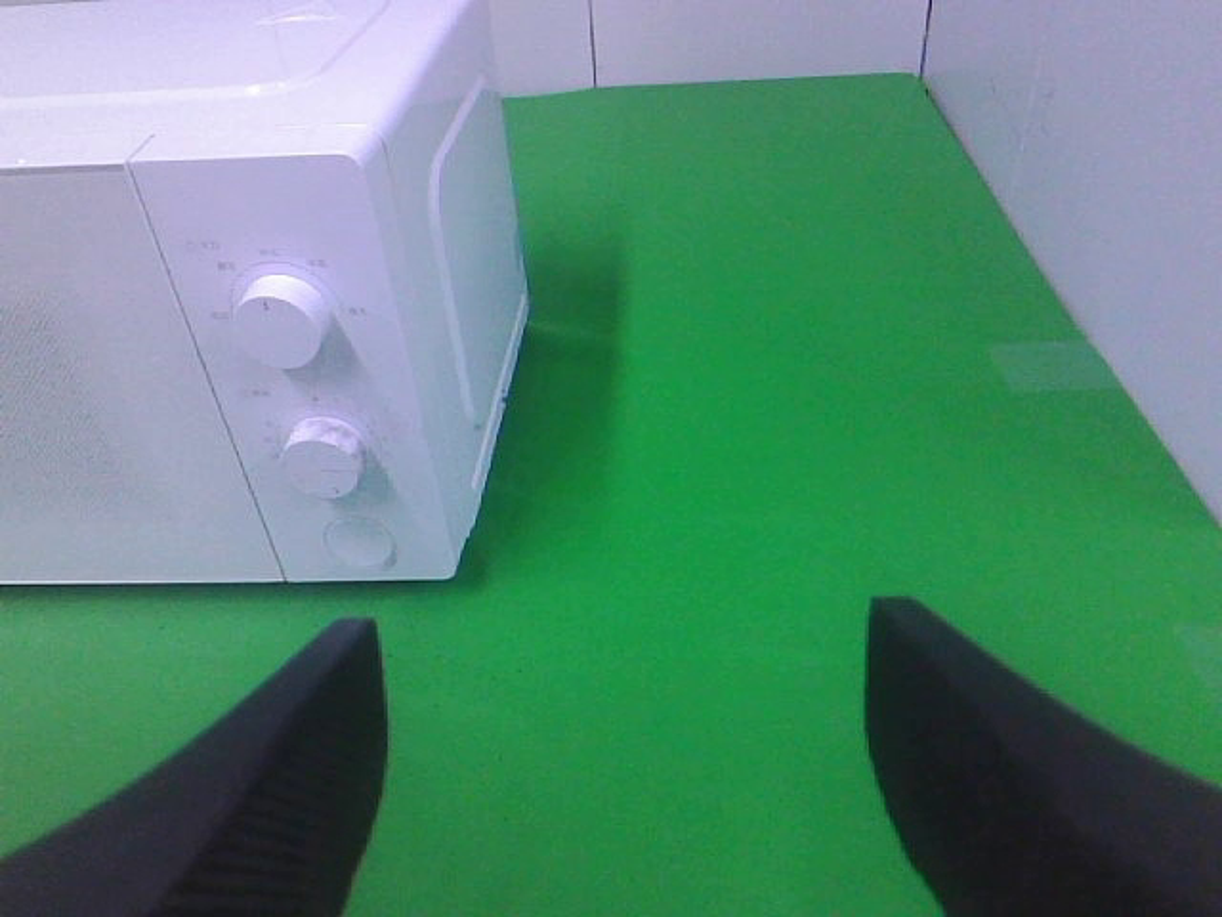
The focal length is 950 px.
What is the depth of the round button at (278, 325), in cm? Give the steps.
Actual size ≈ 3.9 cm
Opposite edges: (260, 362), (301, 280)
Size in the image = √((301 − 260)² + (362 − 280)²) = 92 px
Distance from the camera = focal length × actual size ÷ size in the image = 950 × 3.9 ÷ 92 = 40.3 cm
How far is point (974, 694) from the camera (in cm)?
9.3
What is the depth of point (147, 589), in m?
0.531
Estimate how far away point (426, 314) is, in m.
0.447
